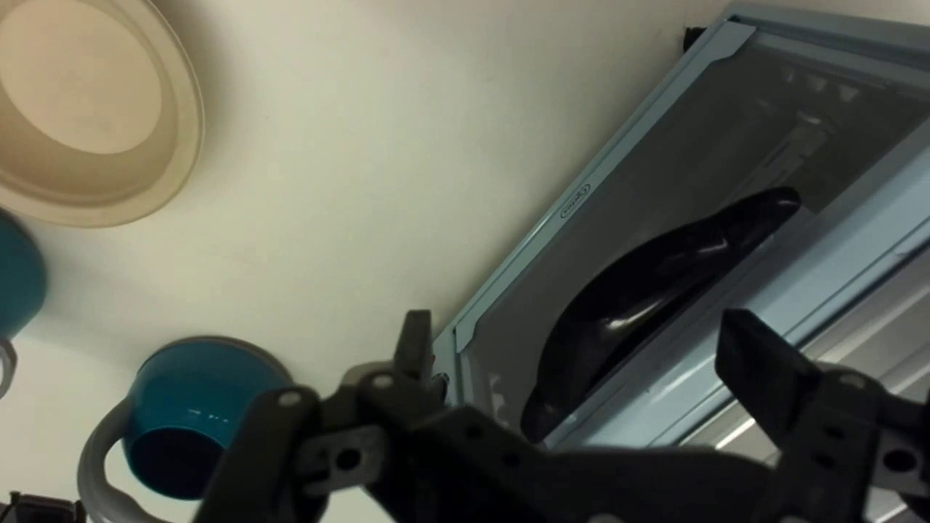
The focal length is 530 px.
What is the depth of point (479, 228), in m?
0.38
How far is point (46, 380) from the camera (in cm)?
42.5
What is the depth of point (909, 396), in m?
0.20
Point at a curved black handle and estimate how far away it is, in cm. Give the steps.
Pixel: (647, 285)
Edges: (615, 262), (667, 321)
Size in the image = sqrt((667 - 615)^2 + (321 - 262)^2) = 79 px
Physical size ≈ 2.9 cm
Depth = focal length * physical size / size in the image = 530 * 2.9 / 79 = 19.5 cm
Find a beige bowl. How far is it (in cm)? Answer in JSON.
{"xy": [102, 106], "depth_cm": 32.3}
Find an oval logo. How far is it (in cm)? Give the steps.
Pixel: (585, 187)
Edges: (560, 217), (589, 185)
Size in the image = sqrt((589 - 560)^2 + (217 - 185)^2) = 43 px
Physical size ≈ 2.6 cm
Depth = focal length * physical size / size in the image = 530 * 2.6 / 43 = 32.0 cm
